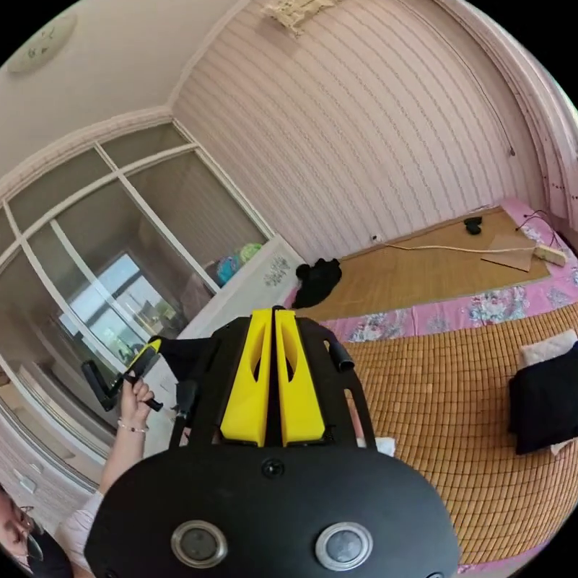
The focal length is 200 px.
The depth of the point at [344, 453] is 0.04m.
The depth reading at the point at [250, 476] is 0.04m.
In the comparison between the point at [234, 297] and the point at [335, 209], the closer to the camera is the point at [234, 297].
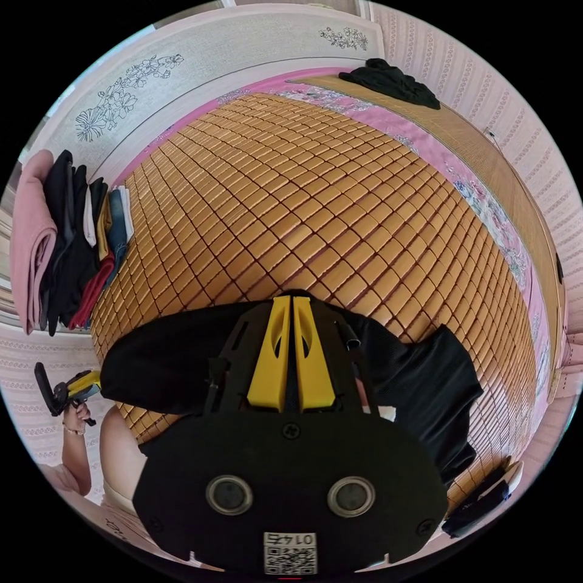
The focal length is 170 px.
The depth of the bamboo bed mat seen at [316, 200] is 0.20m.
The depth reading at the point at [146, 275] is 0.21m.
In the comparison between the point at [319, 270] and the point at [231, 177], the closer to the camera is the point at [319, 270].
